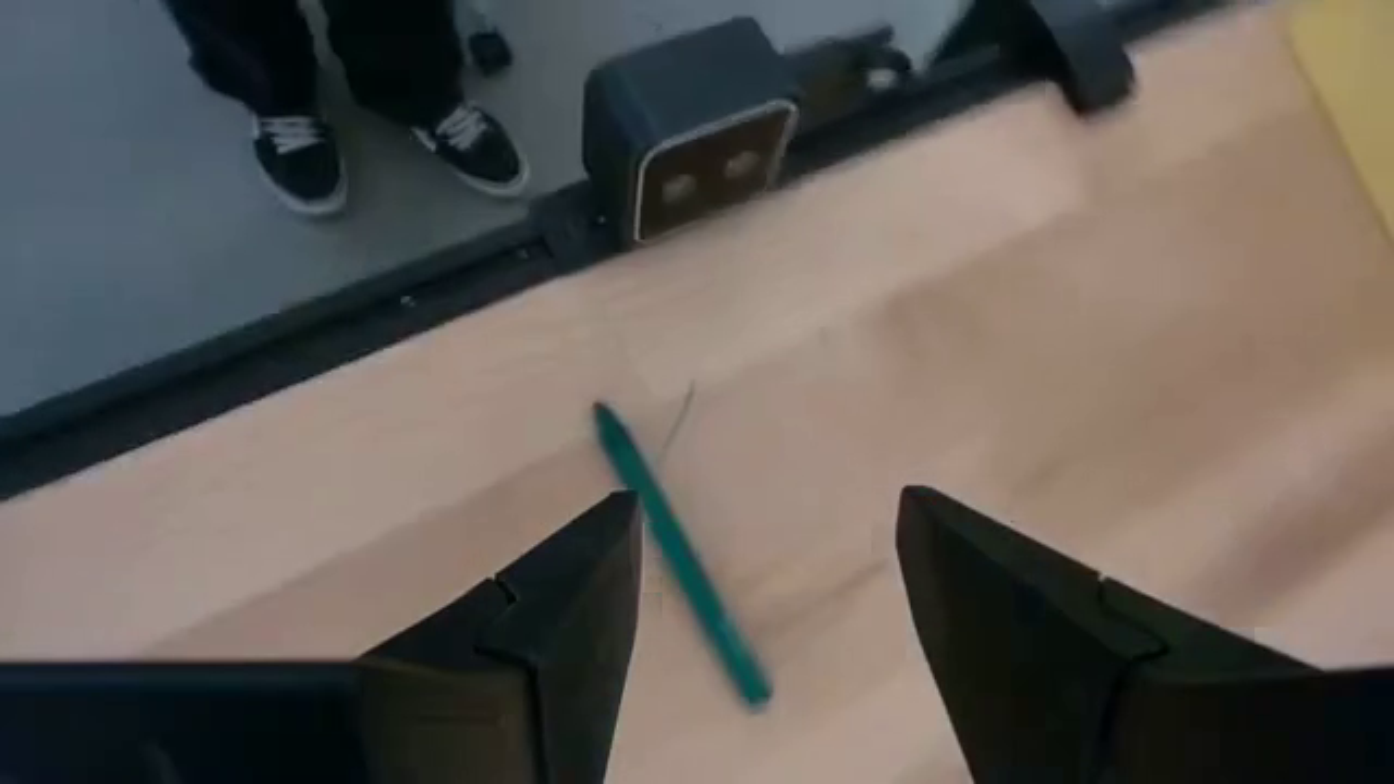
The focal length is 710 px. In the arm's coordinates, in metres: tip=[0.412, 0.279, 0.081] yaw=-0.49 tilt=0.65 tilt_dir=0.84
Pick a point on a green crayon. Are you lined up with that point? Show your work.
Green crayon: at (680, 558)
Spot straight below the gripper: (688, 544)
Error right in the picture ≈ -0.003 m
Error up in the picture ≈ -0.004 m
Picture right, in the arm's axes = (cos(yaw), sin(yaw)) = (cos(-0.49), sin(-0.49)) = (0.882, -0.471)
Picture up, in the arm's axes = (-sin(yaw), cos(yaw)) = (0.471, 0.882)
Move = error right * picture right + error up * picture up = -0.003 * (0.882, -0.471) + (-0.004) * (0.471, 0.882) = (-0.005, -0.002) m
Goal = tip + move = (0.412, 0.279) + (-0.005, -0.002) = (0.407, 0.277) m
Distance to move = sqrt((-0.005)^2 + (-0.002)^2) = 0.005 m
Lined up (within 0.02 m)? 0.005 < 0.02, so yes
